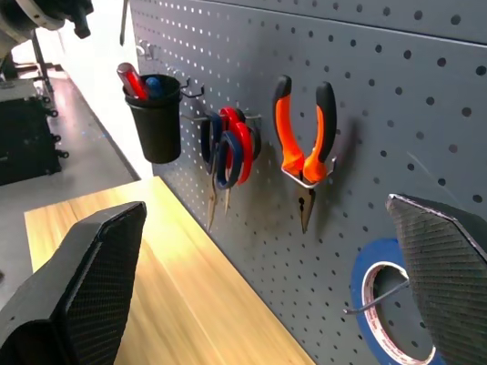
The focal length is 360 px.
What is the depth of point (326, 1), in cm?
26.5
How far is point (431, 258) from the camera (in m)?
0.08
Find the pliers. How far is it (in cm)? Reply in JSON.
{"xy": [308, 170], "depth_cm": 29.5}
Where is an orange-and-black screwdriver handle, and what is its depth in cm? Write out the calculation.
Position in the image: (293, 158)
Opposite edges: (279, 77), (295, 176)
Apparent span = √((295 - 279)² + (176 - 77)²) = 100 px
True span ≈ 8.4 cm
Depth = focal length × true span / apparent span = 360 × 8.4 / 100 = 30.2 cm
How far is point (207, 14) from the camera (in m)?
0.43
